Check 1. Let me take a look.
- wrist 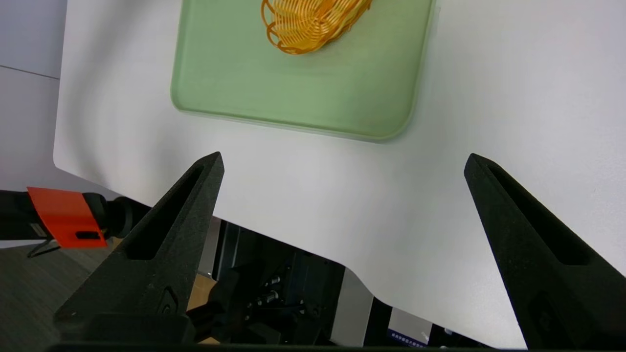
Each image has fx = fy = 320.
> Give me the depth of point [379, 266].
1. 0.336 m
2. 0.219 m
1
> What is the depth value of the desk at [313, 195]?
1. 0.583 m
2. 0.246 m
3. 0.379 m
3
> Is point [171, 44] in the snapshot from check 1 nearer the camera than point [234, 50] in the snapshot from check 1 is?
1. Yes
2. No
2
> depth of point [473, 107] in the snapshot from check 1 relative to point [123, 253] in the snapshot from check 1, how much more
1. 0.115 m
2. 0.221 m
2
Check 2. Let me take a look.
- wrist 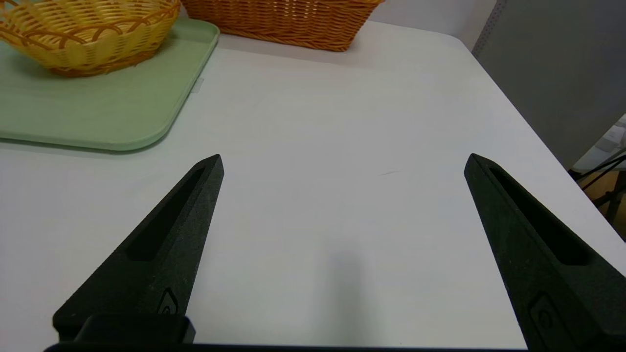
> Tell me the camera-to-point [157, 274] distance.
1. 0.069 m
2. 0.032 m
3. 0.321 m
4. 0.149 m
1
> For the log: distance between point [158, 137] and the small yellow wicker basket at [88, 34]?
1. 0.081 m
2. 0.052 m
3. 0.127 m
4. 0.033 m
3
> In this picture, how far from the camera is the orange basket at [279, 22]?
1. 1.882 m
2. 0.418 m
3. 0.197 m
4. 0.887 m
2
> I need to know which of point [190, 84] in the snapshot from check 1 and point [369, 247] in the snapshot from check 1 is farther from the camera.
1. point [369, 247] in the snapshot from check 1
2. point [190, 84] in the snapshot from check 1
2
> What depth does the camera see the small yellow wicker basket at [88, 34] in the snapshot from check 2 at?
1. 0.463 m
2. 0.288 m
2
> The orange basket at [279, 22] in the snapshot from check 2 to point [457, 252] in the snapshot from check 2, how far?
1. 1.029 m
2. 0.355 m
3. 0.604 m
2
